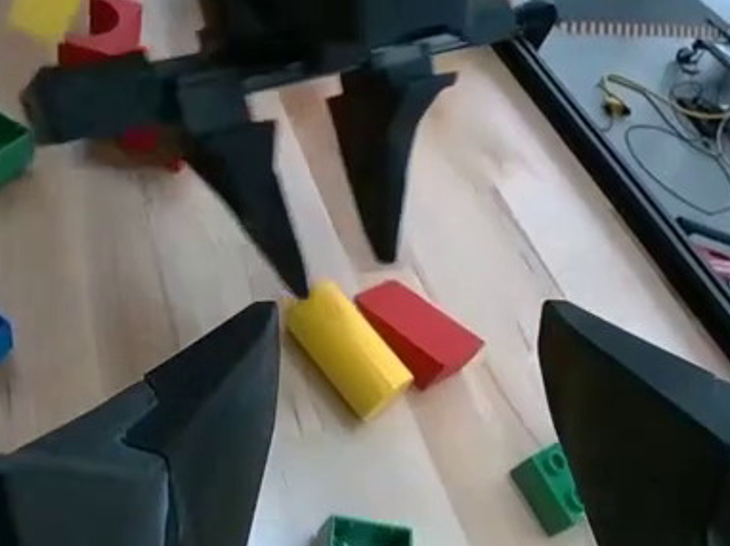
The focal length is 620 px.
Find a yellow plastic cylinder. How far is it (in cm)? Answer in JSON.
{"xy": [333, 333], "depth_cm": 27.4}
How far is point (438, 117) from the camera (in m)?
0.461
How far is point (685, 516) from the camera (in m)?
0.065
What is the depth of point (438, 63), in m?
0.514
